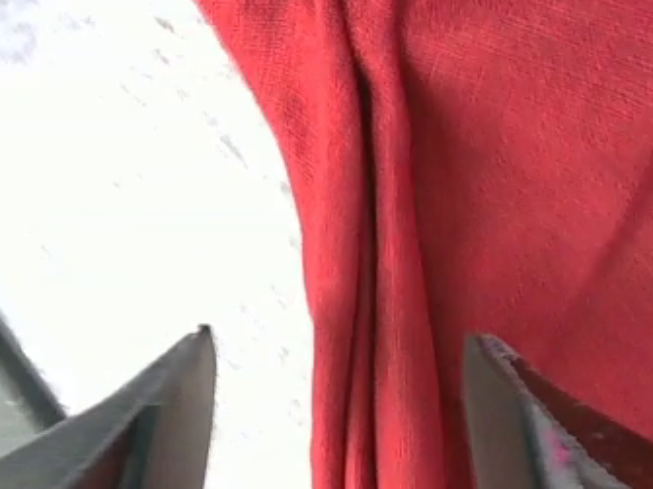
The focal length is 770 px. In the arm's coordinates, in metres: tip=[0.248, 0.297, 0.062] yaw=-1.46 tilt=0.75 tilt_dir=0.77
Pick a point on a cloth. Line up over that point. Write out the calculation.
Cloth: at (614, 82)
Going straight down, the gripper lands at: (393, 312)
Offset right in the image ≈ 0.039 m
Offset up in the image ≈ 0.050 m
Image right, in the arm's axes = (cos(yaw), sin(yaw)) = (cos(-1.46), sin(-1.46)) = (0.111, -0.994)
Image up, in the arm's axes = (-sin(yaw), cos(yaw)) = (0.994, 0.111)
Move = offset right × image right + offset up × image up = 0.039 × (0.111, -0.994) + 0.050 × (0.994, 0.111) = (0.054, -0.033) m
New position = tip + move = (0.248, 0.297) + (0.054, -0.033) = (0.302, 0.264) m
Length of the move = √(0.054² + (-0.033)²) = 0.063 m
Lined up before the move (within 0.02 m)? 0.063 ≥ 0.02, so no
